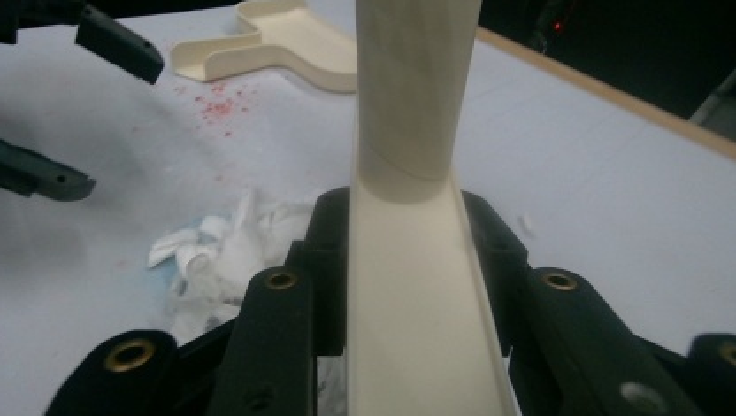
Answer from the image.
Comparing the point at <27, 273> and the point at <554, 388>, the more distant object is the point at <27, 273>.
The camera depth at the point at <69, 195> is 17 cm.
Between the point at <538, 335> and the point at <623, 77>, the nearer to the camera turns out to be the point at <538, 335>.
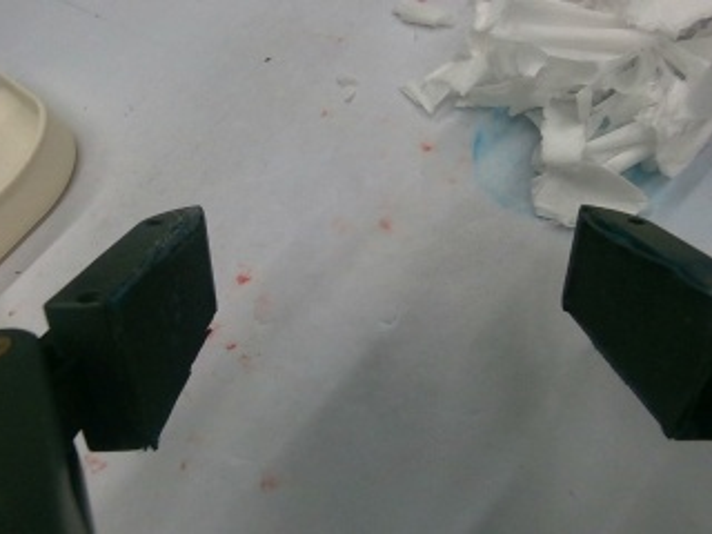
Comparing the point at <641, 116> and the point at <145, 141>, the more distant object is the point at <145, 141>.
The camera depth at the point at <539, 450> is 10 cm.
Between the point at <345, 439> and the point at <101, 383>, the nearer to the camera turns out to be the point at <101, 383>.
